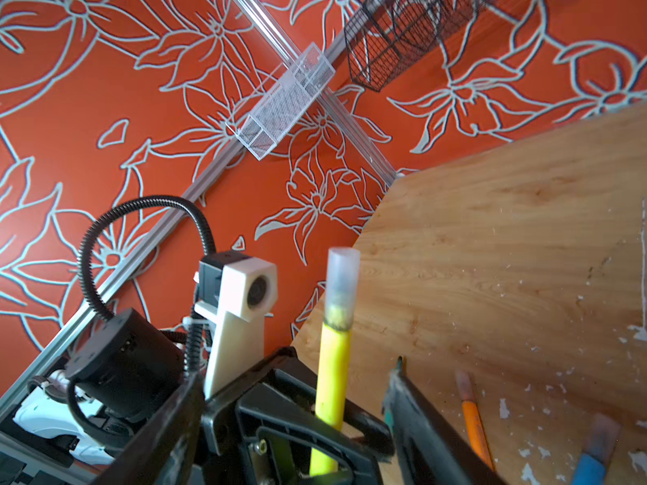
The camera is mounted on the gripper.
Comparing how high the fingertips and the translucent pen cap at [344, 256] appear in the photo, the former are lower.
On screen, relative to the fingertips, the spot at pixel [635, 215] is higher.
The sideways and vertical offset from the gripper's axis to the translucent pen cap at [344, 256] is 0.9 inches right and 0.9 inches up.
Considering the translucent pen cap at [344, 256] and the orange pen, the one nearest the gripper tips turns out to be the translucent pen cap.
